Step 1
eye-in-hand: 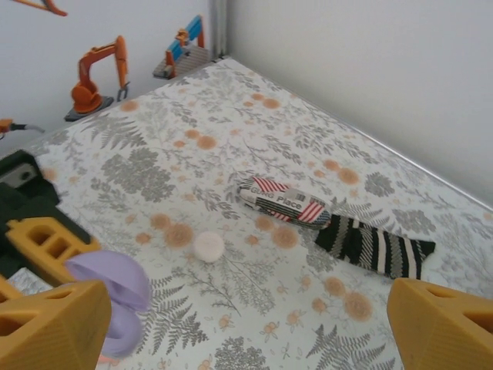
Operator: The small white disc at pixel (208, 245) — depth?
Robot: 462 millimeters
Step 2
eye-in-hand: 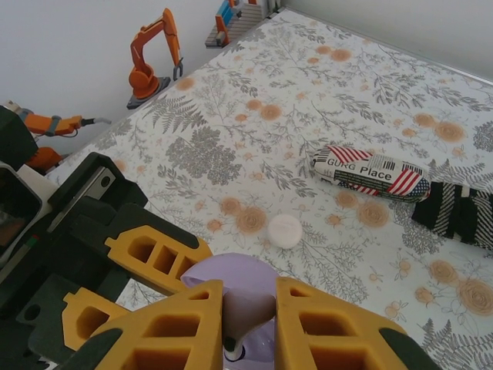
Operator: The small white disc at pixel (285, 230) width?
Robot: 49 millimeters
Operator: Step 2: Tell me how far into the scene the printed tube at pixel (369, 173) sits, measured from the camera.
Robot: 420 millimeters
